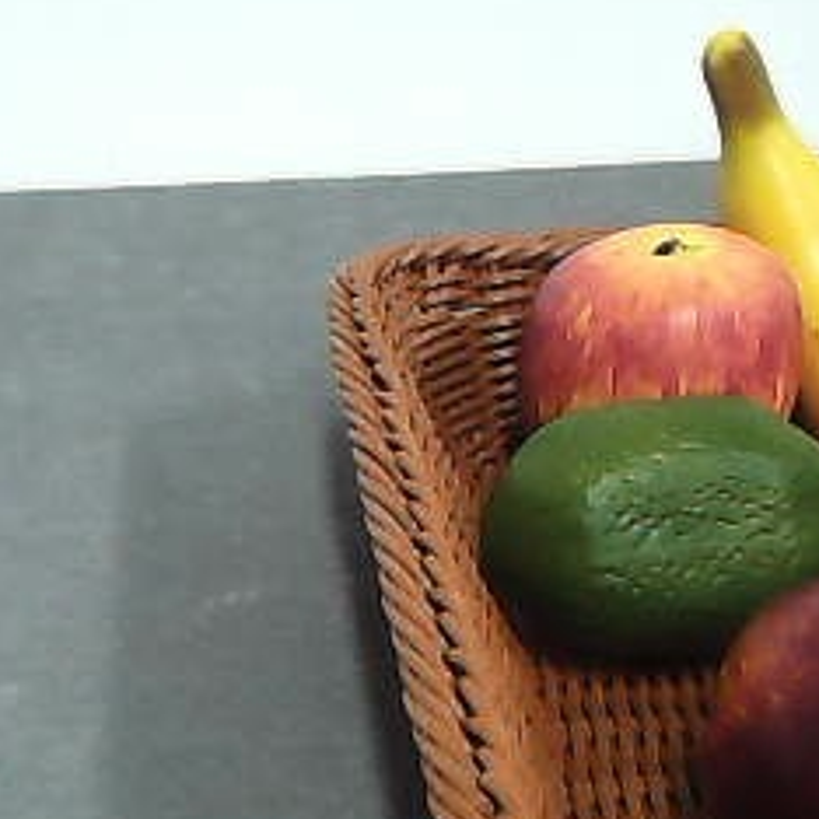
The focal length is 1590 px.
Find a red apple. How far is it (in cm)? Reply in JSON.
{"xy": [666, 306], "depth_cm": 37.1}
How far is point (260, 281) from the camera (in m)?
0.600
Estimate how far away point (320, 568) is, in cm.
41.5
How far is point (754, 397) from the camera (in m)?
0.374
